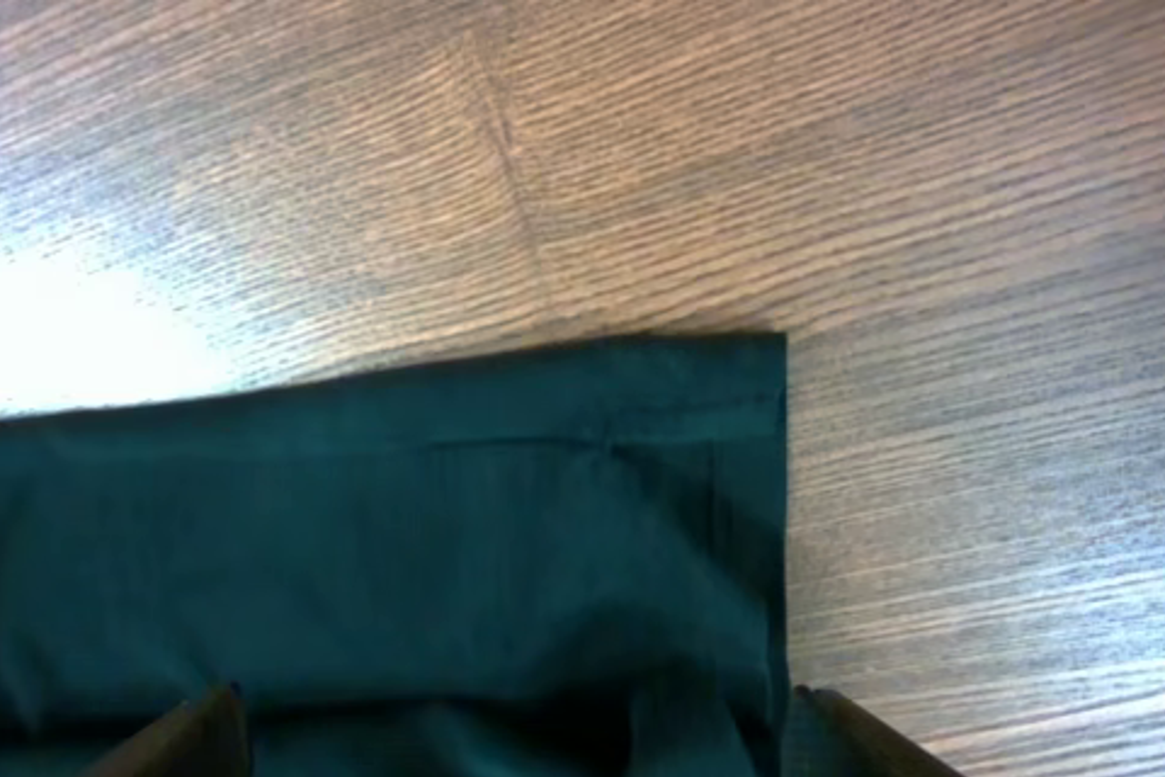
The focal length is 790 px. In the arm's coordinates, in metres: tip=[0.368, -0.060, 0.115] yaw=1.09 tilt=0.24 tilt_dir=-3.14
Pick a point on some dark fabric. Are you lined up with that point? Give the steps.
Dark fabric: at (447, 547)
Spot straight below the gripper: (588, 467)
Error right in the image ≈ -0.040 m
Error up in the image ≈ -0.027 m
Image right, in the arm's axes = (cos(yaw), sin(yaw)) = (cos(1.09), sin(1.09)) = (0.462, 0.887)
Image up, in the arm's axes = (-sin(yaw), cos(yaw)) = (-0.887, 0.462)
Move = error right × image right + error up × image up = -0.040 × (0.462, 0.887) + (-0.027) × (-0.887, 0.462) = (0.005, -0.048) m
Goal = tip + move = (0.368, -0.060) + (0.005, -0.048) = (0.373, -0.108) m
Distance to move = √(0.005² + (-0.048)²) = 0.048 m
Lined up (within 0.02 m)? 0.048 ≥ 0.02, so no
